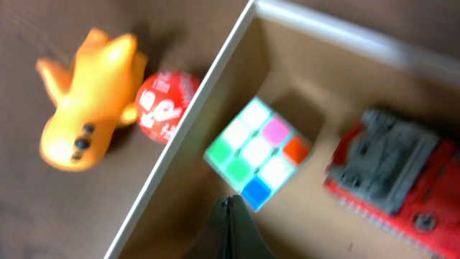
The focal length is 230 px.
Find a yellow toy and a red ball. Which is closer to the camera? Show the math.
Yellow toy: at (91, 90), depth ≈ 20.9 cm
Red ball: at (168, 89), depth ≈ 18.4 cm
Compare the depths: 18.4 < 20.9
Closer to the camera: red ball
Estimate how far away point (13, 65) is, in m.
0.33
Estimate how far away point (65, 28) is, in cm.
31.3
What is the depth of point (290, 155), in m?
0.15
